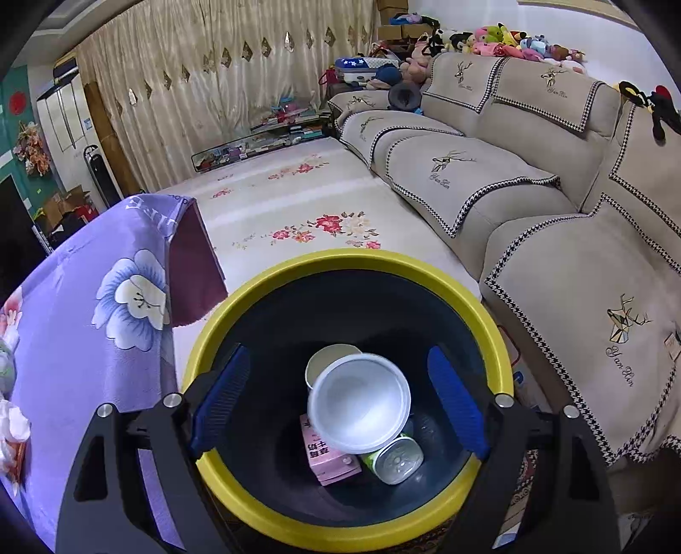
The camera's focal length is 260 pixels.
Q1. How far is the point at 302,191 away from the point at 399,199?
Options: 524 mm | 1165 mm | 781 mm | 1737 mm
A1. 524 mm

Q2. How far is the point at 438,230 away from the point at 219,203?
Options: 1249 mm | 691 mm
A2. 1249 mm

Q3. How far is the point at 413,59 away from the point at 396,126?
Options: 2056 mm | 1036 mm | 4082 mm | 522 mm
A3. 1036 mm

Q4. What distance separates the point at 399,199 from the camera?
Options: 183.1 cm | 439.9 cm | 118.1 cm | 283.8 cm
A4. 118.1 cm

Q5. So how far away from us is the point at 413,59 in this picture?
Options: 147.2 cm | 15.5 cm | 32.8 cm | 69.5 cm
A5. 147.2 cm

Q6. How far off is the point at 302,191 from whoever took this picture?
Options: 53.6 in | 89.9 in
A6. 53.6 in

